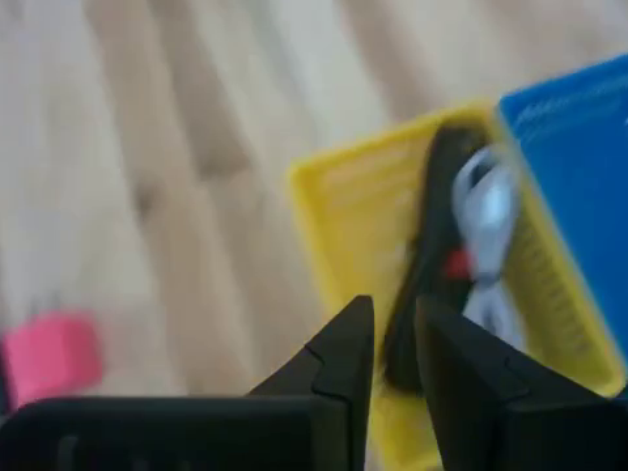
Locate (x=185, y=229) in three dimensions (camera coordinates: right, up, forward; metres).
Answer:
(-0.079, 0.004, 0.274)

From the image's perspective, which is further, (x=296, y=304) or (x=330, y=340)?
(x=296, y=304)

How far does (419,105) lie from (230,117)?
0.13m

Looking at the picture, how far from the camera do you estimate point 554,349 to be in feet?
0.68

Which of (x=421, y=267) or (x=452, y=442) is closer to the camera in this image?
(x=452, y=442)

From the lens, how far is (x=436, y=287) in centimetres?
20.4

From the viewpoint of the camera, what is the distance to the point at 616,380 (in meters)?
0.17

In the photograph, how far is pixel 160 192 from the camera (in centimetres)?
28.3

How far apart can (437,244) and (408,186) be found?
5.7 cm

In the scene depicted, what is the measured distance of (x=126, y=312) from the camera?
26.4 centimetres

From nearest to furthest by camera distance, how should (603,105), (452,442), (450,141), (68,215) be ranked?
1. (452,442)
2. (450,141)
3. (603,105)
4. (68,215)

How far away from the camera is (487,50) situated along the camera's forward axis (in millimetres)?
285

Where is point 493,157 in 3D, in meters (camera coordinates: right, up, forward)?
(0.084, 0.036, 0.193)

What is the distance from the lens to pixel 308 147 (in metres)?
0.28

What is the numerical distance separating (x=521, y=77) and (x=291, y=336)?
8.95 inches

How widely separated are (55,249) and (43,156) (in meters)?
0.07

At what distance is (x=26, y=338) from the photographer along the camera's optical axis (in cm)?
23.1
